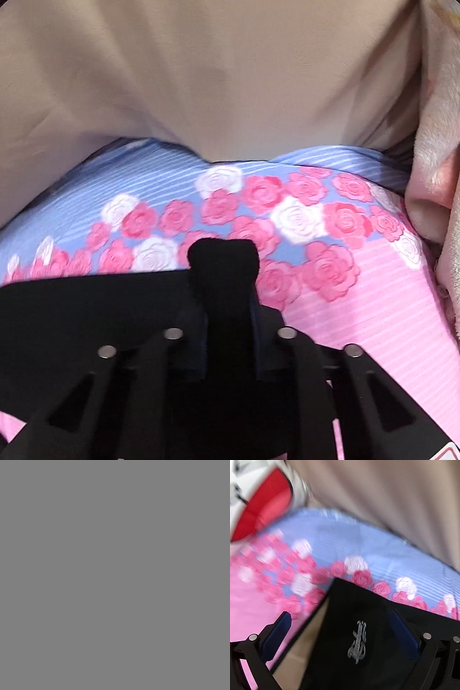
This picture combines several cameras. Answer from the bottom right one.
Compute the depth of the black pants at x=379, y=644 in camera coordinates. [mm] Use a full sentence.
From the lens, the black pants at x=379, y=644 is about 126 millimeters away.
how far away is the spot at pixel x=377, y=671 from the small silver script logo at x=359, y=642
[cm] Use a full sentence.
Measured in 3D, the distance from the small silver script logo at x=359, y=642 to the spot at pixel x=377, y=671 is 4.7 centimeters.
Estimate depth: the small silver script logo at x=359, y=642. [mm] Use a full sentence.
Relative to the camera, the small silver script logo at x=359, y=642 sits at a depth of 126 millimeters.
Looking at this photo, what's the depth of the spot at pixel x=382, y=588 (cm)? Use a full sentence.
The distance between the lens and the spot at pixel x=382, y=588 is 17.1 centimeters.
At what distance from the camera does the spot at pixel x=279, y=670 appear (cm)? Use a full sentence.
Measured from the camera, the spot at pixel x=279, y=670 is 10.2 centimeters away.
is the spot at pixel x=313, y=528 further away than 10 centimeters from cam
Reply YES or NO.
YES
